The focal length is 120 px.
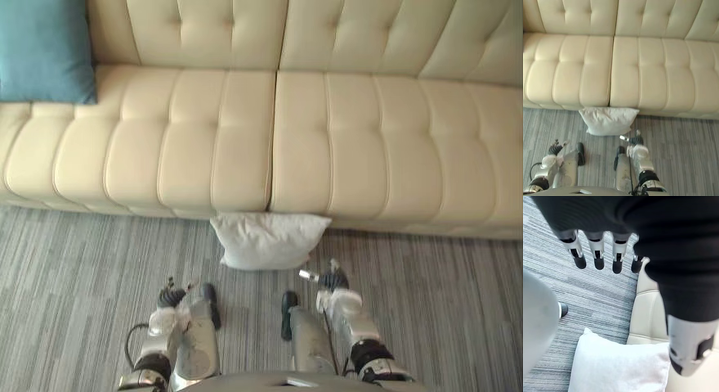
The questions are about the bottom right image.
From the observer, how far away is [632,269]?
0.587 ft

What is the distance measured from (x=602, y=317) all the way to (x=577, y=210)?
23.49 inches

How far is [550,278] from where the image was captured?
516 millimetres

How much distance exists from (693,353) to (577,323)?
55.9cm

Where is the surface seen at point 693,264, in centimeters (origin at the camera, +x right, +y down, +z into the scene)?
(2.7, -1.1, 4.9)

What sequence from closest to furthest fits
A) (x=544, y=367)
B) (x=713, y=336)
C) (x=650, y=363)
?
(x=713, y=336) → (x=650, y=363) → (x=544, y=367)

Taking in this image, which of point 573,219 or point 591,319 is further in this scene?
point 591,319

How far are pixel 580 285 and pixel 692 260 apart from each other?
590mm

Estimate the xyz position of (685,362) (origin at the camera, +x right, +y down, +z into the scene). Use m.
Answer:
(0.037, 0.040, 0.072)

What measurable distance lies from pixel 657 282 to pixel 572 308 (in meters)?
0.557

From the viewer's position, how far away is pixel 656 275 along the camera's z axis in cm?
5.8

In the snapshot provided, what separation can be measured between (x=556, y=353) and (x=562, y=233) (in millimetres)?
554

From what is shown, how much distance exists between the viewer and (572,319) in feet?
1.804

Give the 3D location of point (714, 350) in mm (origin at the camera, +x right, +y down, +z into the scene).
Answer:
(234, 142, 313)

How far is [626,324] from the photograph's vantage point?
65.3cm

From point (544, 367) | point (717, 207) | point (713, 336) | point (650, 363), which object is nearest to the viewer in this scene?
point (717, 207)

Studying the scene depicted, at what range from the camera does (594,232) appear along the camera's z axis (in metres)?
0.080

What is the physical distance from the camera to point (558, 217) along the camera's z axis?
0.222ft

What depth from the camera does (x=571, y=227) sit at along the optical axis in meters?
0.076

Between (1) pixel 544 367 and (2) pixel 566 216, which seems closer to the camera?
(2) pixel 566 216

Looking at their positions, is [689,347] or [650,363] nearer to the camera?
[689,347]

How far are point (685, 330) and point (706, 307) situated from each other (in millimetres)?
15

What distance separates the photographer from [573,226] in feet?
0.245
